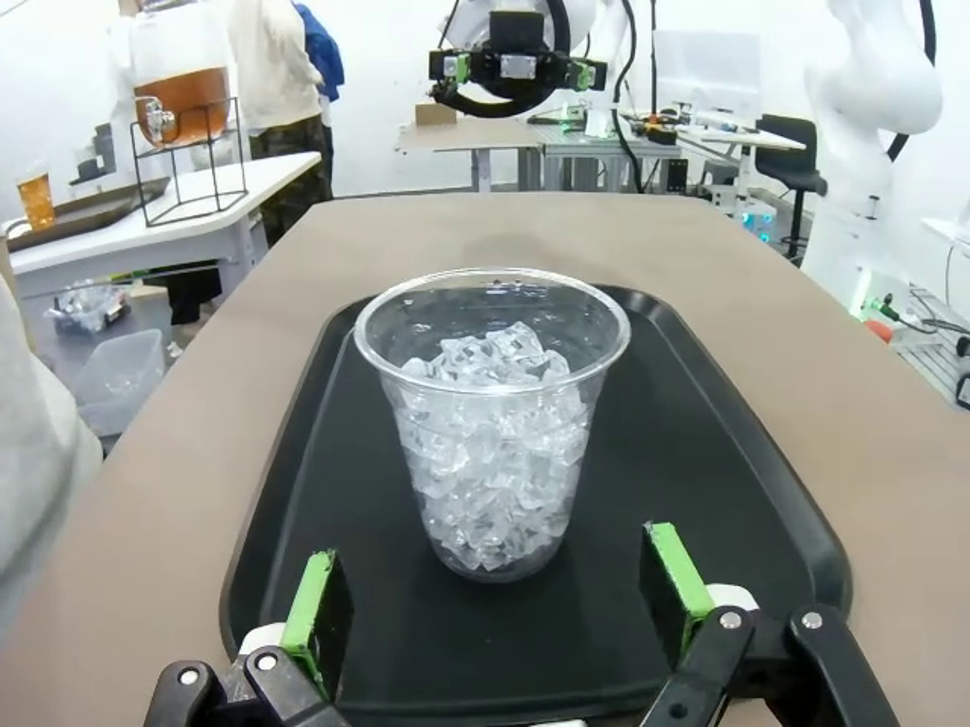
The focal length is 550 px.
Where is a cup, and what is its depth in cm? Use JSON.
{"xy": [491, 424], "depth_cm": 16.6}
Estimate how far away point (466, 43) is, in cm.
48.1
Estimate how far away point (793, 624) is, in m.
0.105
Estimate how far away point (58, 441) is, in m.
0.316
